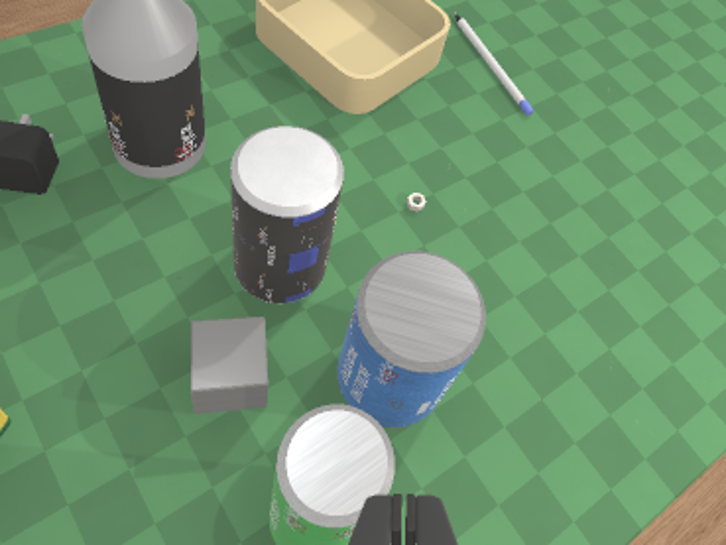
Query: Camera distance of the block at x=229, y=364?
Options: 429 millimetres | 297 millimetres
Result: 429 millimetres
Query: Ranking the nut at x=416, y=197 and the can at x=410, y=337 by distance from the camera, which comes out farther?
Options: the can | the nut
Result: the nut
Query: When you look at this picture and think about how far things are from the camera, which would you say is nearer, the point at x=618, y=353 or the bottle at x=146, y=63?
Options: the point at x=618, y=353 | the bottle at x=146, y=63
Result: the bottle at x=146, y=63
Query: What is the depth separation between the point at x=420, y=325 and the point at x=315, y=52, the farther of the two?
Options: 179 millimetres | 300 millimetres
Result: 179 millimetres
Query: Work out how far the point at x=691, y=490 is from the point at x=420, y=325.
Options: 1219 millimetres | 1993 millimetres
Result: 1219 millimetres
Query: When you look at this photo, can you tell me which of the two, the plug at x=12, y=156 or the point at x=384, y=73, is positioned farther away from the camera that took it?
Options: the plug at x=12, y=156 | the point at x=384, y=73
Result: the point at x=384, y=73
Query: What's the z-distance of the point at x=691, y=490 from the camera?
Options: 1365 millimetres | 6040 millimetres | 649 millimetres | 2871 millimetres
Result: 1365 millimetres
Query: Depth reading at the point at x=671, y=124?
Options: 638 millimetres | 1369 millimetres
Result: 638 millimetres
